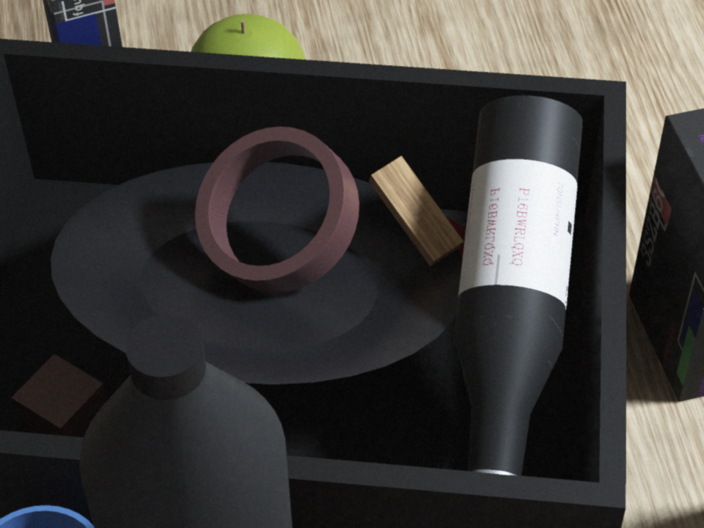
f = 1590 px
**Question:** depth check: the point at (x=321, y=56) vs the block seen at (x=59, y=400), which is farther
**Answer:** the point at (x=321, y=56)

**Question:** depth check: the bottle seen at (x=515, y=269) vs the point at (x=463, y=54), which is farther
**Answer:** the point at (x=463, y=54)

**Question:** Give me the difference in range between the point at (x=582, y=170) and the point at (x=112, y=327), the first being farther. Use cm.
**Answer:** 16.0 cm

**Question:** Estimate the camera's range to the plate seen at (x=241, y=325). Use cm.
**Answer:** 89.4 cm

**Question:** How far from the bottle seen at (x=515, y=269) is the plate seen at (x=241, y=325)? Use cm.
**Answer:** 15.7 cm

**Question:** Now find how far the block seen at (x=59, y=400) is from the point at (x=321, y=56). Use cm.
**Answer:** 36.3 cm

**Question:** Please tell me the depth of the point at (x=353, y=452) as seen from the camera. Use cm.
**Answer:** 94.9 cm

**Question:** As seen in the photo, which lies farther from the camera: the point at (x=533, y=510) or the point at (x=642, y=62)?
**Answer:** the point at (x=642, y=62)

